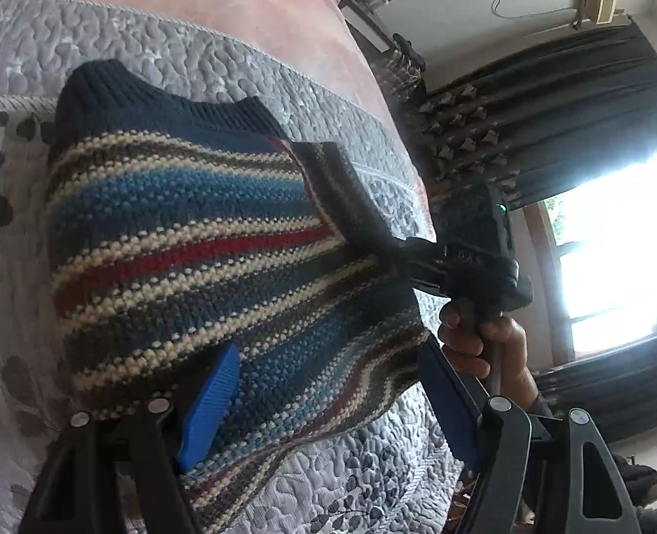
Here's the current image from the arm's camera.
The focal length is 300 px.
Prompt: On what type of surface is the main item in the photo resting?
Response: A quilted, patterned grey bedspread

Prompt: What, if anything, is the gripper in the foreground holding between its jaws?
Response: The foreground gripper's jaws are open and do not appear to be holding anything between them.

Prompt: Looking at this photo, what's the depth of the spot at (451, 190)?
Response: Approximately 81.0 in

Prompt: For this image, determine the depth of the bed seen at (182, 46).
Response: Approximately 8.4 in

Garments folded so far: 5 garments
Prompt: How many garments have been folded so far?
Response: Five garments have been folded so far.

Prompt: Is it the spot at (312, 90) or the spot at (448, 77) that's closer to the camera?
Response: The spot at (312, 90)

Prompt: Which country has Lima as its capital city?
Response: Lima is the capital city of Peru.

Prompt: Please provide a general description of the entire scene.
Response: A knitted item with blue, cream, red and dark stripes lies on a quilted grey bedspread, with the open jaws of a gripper in the foreground. A person's hand holds a second black handheld device whose end is at the edge of the knitwear. In the background, dark curtains hang beside a bright window.

